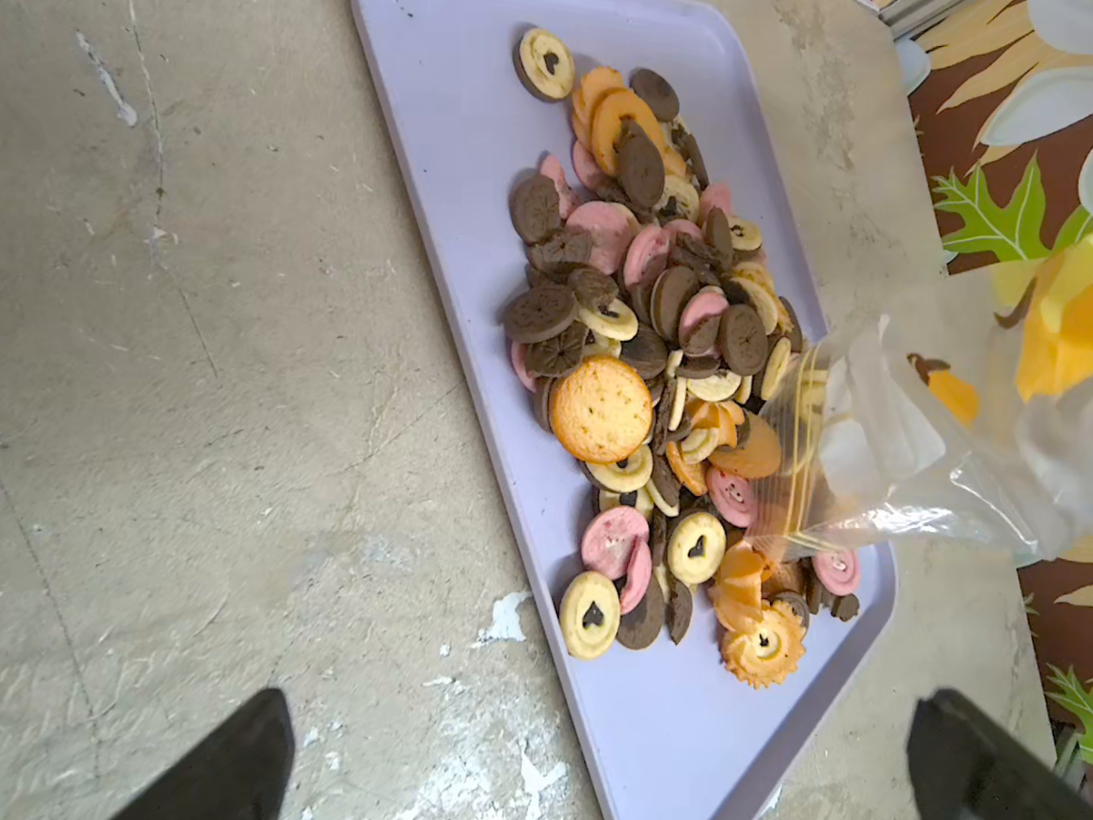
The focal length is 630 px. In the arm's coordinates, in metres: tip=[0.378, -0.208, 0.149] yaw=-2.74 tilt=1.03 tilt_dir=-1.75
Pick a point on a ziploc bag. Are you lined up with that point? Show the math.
Ziploc bag: at (1004, 414)
Where the gripper would land, going straight down: (308, 667)
Error right in the image ≈ 0.168 m
Error up in the image ≈ 0.073 m
Image right, in the arm's axes = (cos(yaw), sin(yaw)) = (cos(-2.74), sin(-2.74)) = (-0.920, -0.391)
Image up, in the arm's axes = (-sin(yaw), cos(yaw)) = (0.391, -0.920)
Move = error right × image right + error up × image up = 0.168 × (-0.920, -0.391) + 0.073 × (0.391, -0.920) = (-0.126, -0.133) m
Target = tip + move = (0.378, -0.208) + (-0.126, -0.133) = (0.252, -0.341) m
Length of the move = √((-0.126)² + (-0.133)²) = 0.183 m
Lined up (within 0.02 m)? 0.183 ≥ 0.02, so no
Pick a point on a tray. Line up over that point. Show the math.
Tray: at (690, 744)
Where the gripper would land, going straight down: (308, 667)
Error right in the image ≈ 0.170 m
Error up in the image ≈ -0.040 m
Image right, in the arm's axes = (cos(yaw), sin(yaw)) = (cos(-2.74), sin(-2.74)) = (-0.920, -0.391)
Image up, in the arm's axes = (-sin(yaw), cos(yaw)) = (0.391, -0.920)
Move = error right × image right + error up × image up = 0.170 × (-0.920, -0.391) + (-0.040) × (0.391, -0.920) = (-0.172, -0.030) m
Target = tip + move = (0.378, -0.208) + (-0.172, -0.030) = (0.206, -0.238) m
Length of the move = √((-0.172)² + (-0.030)²) = 0.175 m
Already lined up (within 0.02 m)? 0.175 ≥ 0.02, so no
